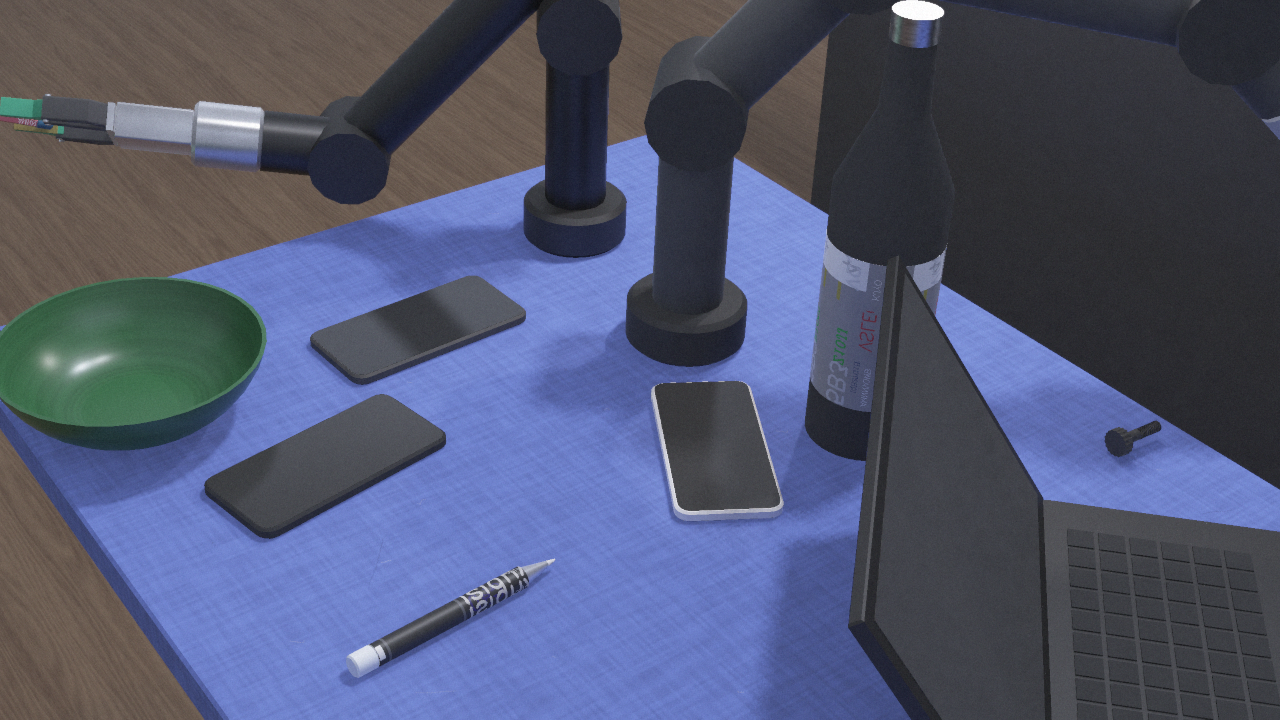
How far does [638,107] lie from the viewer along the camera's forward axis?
3.122 meters

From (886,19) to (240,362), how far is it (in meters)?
0.710

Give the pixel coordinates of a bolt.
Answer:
(1125, 439)

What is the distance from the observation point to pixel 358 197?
1.310m

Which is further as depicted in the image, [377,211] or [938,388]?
[377,211]

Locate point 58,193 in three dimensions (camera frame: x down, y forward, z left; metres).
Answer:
(-0.276, 2.761, 0.964)

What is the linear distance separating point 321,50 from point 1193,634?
8.610ft

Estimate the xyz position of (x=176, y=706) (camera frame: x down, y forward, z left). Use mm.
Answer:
(378, 1816, 505)

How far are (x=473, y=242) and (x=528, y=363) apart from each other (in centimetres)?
17.8

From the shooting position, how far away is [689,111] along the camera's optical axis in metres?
1.085

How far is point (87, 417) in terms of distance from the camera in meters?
1.107

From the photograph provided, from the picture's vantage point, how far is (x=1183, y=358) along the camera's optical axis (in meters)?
1.371

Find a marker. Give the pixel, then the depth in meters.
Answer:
(442, 619), 0.947 meters

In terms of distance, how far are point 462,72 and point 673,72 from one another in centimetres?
22.8

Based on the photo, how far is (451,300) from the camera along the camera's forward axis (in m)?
1.238

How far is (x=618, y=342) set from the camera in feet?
3.985

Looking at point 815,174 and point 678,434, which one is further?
point 815,174

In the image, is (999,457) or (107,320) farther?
(107,320)

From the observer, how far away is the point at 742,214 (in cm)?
138.3
